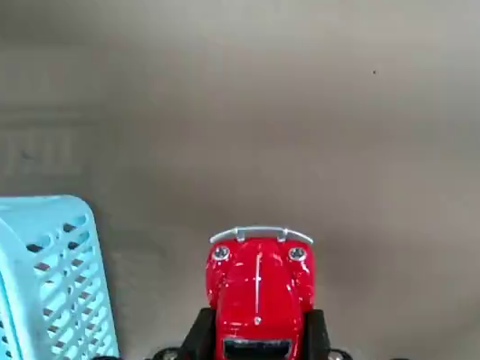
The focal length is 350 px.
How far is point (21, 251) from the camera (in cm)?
24.8
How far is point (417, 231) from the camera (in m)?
0.43
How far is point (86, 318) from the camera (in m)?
0.37
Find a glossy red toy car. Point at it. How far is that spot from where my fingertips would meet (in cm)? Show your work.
Where the fingertips would meet: at (263, 327), depth: about 15.6 cm
Glossy red toy car: at (259, 266), depth: about 14.1 cm
Ahead = object depth - fingertip depth = 14.1 - 15.6 = -1.5 cm
Right of the fingertips: about -0.1 cm
Down from the fingertips: about -2.9 cm
Distance = sqrt(ahead^2 + right^2 + down^2) = sqrt((-1.5)^2 + (-0.1)^2 + (-2.9)^2) = 3.3 cm
